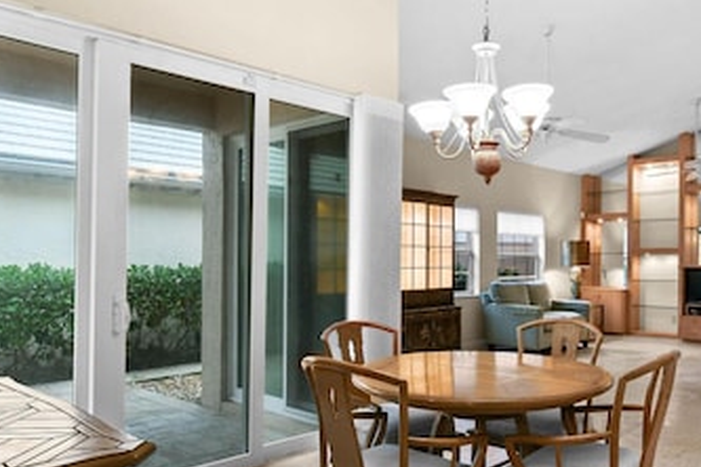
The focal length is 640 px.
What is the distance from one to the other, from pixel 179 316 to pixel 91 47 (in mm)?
1450

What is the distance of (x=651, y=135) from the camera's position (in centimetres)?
960

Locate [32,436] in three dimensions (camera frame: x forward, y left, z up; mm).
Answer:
(1223, 562, -369)

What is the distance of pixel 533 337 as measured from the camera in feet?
28.3

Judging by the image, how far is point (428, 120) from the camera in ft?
11.1

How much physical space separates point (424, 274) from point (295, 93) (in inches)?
143

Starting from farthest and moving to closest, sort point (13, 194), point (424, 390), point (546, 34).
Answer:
point (546, 34)
point (13, 194)
point (424, 390)

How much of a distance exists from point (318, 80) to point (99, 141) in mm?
1460

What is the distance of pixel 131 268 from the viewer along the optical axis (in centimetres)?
357

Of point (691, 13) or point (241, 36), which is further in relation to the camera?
point (691, 13)

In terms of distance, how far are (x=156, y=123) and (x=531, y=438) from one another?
2.62 m

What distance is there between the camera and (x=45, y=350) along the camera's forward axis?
333cm

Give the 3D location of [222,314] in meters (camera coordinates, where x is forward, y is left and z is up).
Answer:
(3.94, 0.74, -0.49)

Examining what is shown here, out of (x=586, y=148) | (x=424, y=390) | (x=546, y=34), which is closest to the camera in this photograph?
(x=424, y=390)

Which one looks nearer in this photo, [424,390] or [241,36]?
[424,390]

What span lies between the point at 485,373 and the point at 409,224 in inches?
176

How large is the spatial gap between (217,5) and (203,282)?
1566 millimetres

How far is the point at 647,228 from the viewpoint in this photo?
1017 cm

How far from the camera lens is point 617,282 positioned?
35.0 ft

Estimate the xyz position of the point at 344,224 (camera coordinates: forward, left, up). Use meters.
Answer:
(4.59, 0.02, 0.06)

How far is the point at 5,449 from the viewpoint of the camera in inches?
45.3

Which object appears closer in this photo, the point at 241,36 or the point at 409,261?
the point at 241,36

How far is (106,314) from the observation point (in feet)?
11.2
